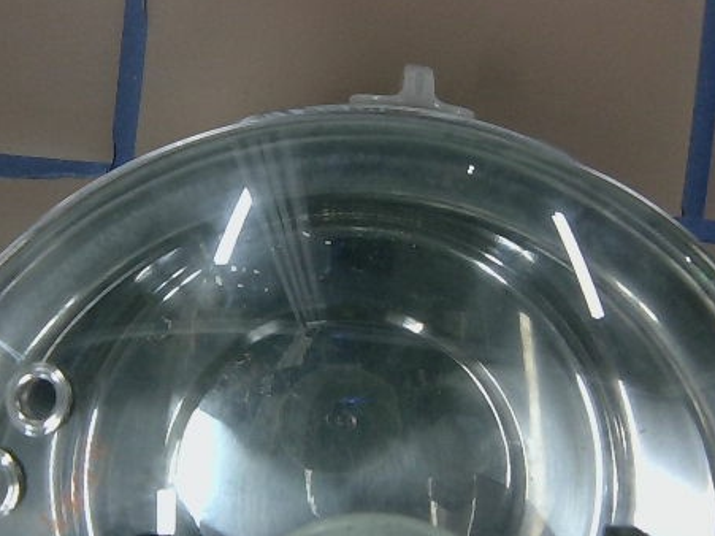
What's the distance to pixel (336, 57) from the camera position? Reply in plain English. The range from the camera to pixel (336, 57) is 30.5 centimeters.
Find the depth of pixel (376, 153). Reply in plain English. From where the picture was taken, pixel (376, 153) is about 18.1 centimeters away.
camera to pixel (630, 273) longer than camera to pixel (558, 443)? no
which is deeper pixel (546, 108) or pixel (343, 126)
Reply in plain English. Looking at pixel (546, 108) and pixel (343, 126), the one further back is pixel (546, 108).
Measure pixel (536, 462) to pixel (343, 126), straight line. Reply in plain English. The direct distance between pixel (536, 462) and pixel (343, 126) works out to 15.8 centimeters.
